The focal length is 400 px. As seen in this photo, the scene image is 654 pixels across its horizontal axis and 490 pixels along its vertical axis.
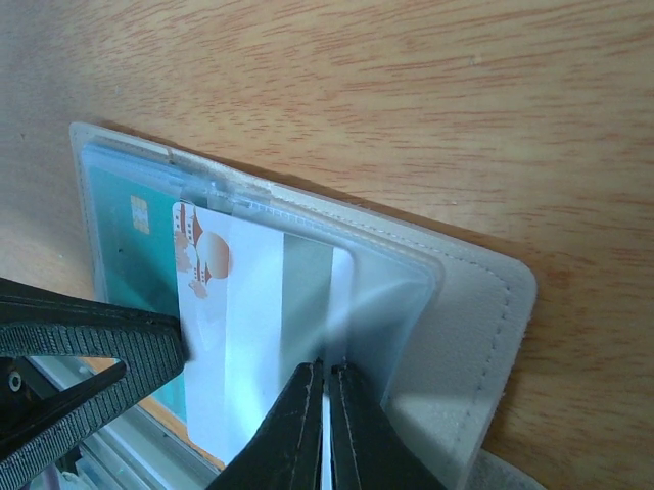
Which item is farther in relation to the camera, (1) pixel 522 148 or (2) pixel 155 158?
(2) pixel 155 158

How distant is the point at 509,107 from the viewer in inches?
2.40

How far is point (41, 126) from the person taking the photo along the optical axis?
177 mm

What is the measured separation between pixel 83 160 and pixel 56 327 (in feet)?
0.242

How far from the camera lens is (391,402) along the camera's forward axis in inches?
3.43

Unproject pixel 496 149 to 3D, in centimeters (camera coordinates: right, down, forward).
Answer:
(2.7, -1.5, 6.4)

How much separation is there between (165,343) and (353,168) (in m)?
0.077

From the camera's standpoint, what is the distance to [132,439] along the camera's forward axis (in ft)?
0.718

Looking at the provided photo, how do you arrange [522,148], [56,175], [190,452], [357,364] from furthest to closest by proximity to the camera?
[190,452] > [56,175] > [357,364] > [522,148]

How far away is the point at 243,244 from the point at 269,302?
16mm

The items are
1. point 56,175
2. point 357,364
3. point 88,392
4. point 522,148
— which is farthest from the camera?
point 56,175

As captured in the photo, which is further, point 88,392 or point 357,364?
point 88,392

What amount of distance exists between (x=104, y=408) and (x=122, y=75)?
0.101 m

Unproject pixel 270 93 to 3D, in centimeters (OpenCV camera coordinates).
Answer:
(-1.2, -3.3, 9.0)

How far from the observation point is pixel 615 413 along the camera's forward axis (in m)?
0.063

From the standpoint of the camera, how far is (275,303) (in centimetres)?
9.9

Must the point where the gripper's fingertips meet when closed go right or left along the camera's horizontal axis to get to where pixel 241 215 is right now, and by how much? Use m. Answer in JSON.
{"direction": "left", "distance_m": 0.021}

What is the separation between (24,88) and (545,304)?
0.721ft

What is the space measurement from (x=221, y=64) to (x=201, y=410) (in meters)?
0.106

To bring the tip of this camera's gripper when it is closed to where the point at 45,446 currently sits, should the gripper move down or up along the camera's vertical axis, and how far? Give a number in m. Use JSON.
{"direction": "down", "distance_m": 0.021}

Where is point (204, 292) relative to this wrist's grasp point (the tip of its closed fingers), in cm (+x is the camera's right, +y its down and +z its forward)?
(-3.4, -2.0, 1.9)

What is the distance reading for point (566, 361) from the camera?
2.58 inches

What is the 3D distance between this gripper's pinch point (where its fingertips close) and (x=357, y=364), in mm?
11

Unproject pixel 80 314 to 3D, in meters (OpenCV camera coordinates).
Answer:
(-0.069, 0.021, 0.113)

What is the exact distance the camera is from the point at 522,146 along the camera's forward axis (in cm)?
6.1

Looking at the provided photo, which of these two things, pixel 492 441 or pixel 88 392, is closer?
pixel 492 441

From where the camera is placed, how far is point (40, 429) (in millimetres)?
109
